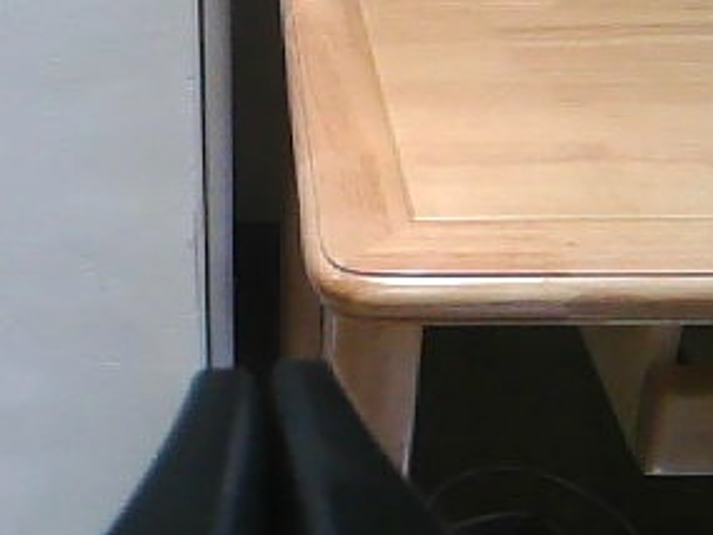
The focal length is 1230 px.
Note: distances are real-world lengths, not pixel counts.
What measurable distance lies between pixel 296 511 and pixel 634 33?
2.093 feet

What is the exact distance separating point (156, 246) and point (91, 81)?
12.7 centimetres

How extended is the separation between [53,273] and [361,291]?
15.44 inches

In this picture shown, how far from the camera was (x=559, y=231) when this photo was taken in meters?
0.53

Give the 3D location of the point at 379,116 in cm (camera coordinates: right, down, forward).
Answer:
(1.1, -7.4, 60.5)

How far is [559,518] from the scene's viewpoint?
1.42 m

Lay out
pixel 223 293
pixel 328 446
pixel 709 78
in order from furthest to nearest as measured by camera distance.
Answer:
pixel 223 293 > pixel 709 78 > pixel 328 446

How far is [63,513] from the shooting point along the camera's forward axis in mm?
947

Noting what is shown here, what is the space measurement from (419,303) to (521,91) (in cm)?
18.6

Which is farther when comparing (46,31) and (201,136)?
(201,136)

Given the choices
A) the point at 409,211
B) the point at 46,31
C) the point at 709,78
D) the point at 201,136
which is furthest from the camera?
the point at 201,136

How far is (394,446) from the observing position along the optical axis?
571mm

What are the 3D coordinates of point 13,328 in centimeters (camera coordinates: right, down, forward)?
(-23.6, 4.3, 85.0)

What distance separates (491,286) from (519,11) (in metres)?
0.28

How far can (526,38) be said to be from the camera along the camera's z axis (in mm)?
692

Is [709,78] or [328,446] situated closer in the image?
[328,446]

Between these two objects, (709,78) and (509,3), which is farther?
(509,3)

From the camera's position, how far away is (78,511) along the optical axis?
94.7cm

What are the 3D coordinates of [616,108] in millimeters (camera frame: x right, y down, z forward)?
(128, -79, 623)

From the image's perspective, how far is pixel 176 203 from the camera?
805mm

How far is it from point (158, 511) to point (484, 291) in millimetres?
410

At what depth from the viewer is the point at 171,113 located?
2.522 ft

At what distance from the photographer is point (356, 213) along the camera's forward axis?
1.740 feet
